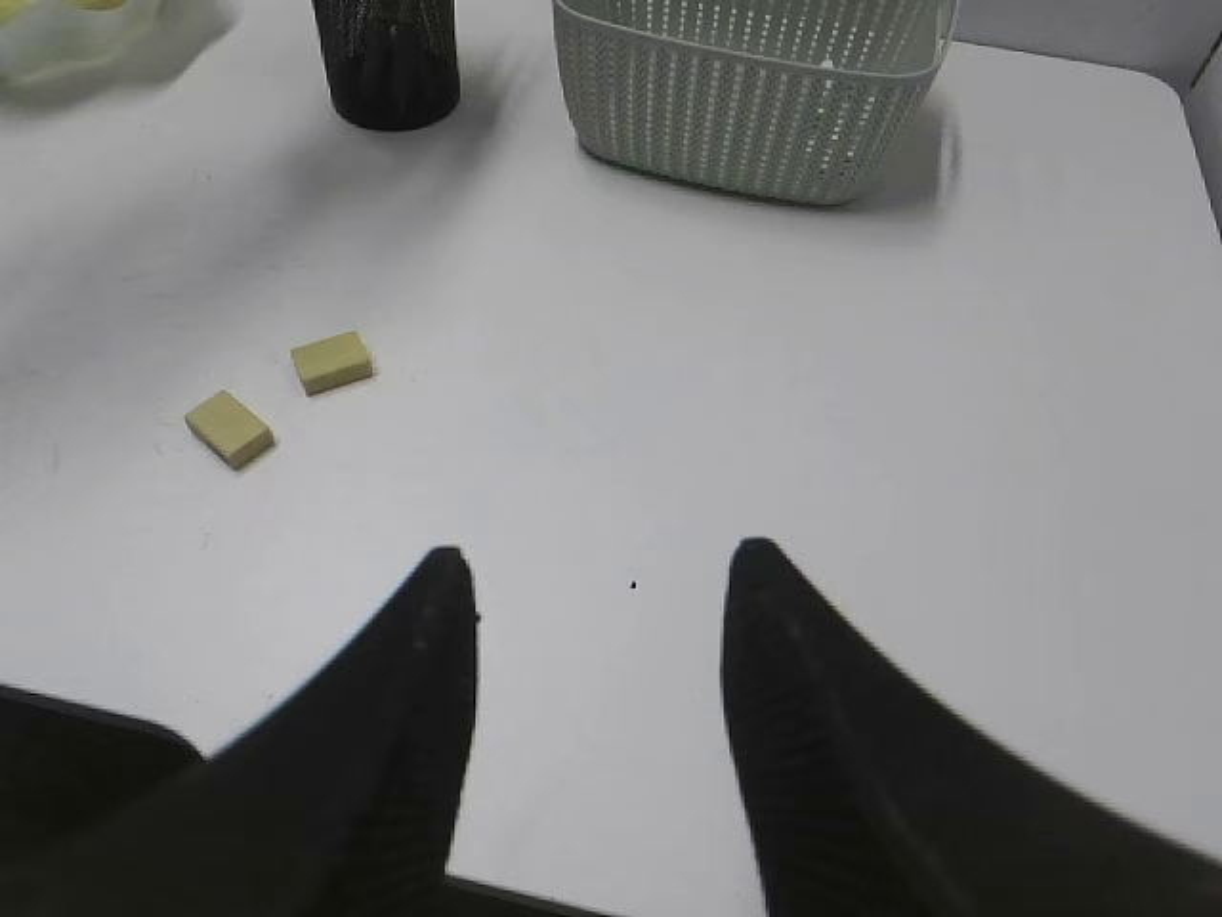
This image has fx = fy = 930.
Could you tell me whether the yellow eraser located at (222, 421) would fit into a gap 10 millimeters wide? No
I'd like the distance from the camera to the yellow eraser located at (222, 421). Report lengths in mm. 390 millimeters from the camera.
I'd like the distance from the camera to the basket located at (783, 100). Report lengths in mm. Depth: 456 millimeters.
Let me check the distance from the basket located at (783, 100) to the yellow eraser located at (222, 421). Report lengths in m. About 0.297 meters apart.
